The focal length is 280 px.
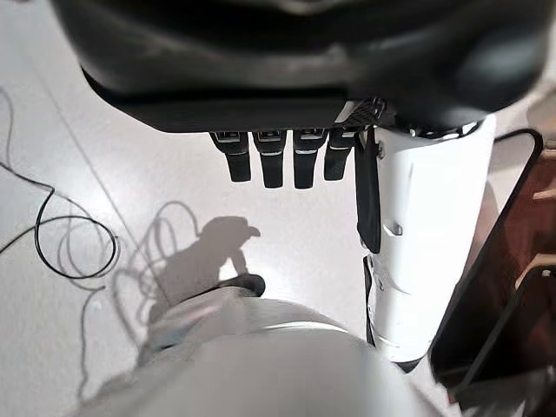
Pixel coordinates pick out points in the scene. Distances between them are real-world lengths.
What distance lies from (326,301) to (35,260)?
54.1 cm

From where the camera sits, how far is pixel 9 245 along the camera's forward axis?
1.642 ft

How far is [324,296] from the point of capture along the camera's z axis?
1.838 feet

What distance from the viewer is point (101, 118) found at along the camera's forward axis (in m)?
0.59

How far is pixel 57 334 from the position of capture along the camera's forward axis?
481 millimetres

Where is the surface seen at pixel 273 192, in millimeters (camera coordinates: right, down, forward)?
(-26, -26, 599)

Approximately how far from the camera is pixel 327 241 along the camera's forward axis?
59.0cm

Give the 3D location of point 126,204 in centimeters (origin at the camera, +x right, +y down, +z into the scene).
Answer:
(-31.0, 0.0, 54.8)

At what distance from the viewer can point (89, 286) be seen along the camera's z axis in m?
0.51

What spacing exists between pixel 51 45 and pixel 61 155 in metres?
0.28

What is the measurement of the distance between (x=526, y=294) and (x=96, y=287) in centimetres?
69.4

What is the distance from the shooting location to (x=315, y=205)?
23.88 inches

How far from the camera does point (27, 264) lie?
0.50m

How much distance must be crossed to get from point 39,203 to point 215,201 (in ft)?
1.04

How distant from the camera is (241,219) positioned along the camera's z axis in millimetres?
576

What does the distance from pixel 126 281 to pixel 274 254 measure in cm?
27.7

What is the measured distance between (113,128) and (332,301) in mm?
573

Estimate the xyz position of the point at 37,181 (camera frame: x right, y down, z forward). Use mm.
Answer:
(-468, -45, 530)
